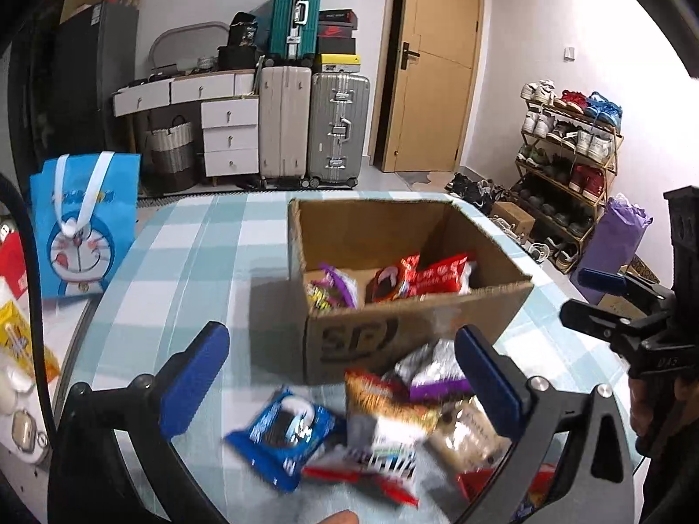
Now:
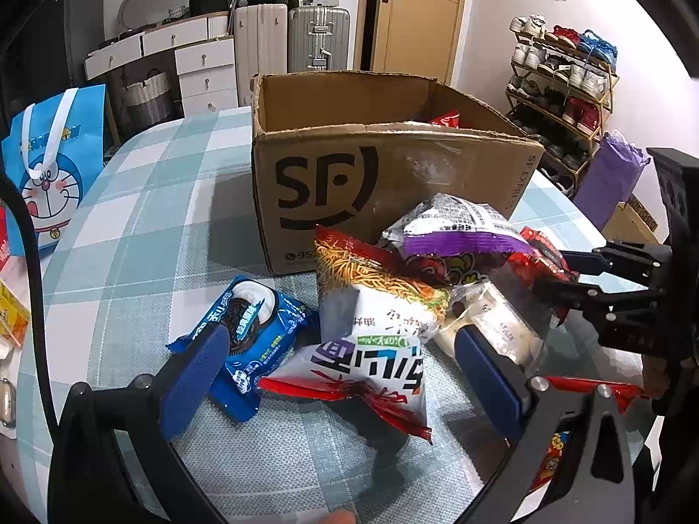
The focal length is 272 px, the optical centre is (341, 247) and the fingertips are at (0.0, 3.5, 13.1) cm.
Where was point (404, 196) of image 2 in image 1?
[414, 338]
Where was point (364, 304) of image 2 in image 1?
[380, 428]
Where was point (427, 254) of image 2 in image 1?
[426, 390]
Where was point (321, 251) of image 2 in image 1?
[350, 385]
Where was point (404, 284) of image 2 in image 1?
[408, 409]
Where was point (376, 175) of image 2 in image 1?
[395, 332]
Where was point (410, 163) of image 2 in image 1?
[421, 321]
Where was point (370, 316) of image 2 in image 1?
[384, 436]
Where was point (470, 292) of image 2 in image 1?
[457, 404]
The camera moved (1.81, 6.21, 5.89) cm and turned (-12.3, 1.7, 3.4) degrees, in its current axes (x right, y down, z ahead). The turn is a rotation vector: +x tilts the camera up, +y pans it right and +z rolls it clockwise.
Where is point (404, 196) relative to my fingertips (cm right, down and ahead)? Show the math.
Same point in image 1: (414, 338)
Lens distortion: too large to triangulate
Estimated depth ≈ 17.4 cm
Right of the camera = (x - centre x) × depth / focal length = (404 - 341) × 17.4 / 272 = 4.0 cm
Down from the camera = (y - centre y) × depth / focal length = (196 - 247) × 17.4 / 272 = -3.3 cm
From the fingertips = (right, down, depth) - fingertips = (4.0, -3.3, 17.4) - (0.0, 3.5, 13.1) = (4.0, -6.8, 4.3) cm
Between the fingers? no
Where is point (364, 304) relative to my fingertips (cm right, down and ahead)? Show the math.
Same point in image 1: (380, 428)
Lens distortion: too large to triangulate
Estimated depth ≈ 12.2 cm
Right of the camera = (x - centre x) × depth / focal length = (364 - 341) × 12.2 / 272 = 1.0 cm
Down from the camera = (y - centre y) × depth / focal length = (304 - 247) × 12.2 / 272 = 2.6 cm
From the fingertips = (right, down, depth) - fingertips = (1.0, 2.6, 12.2) - (0.0, 3.5, 13.1) = (1.0, -0.9, -0.9) cm
Between the fingers? maybe
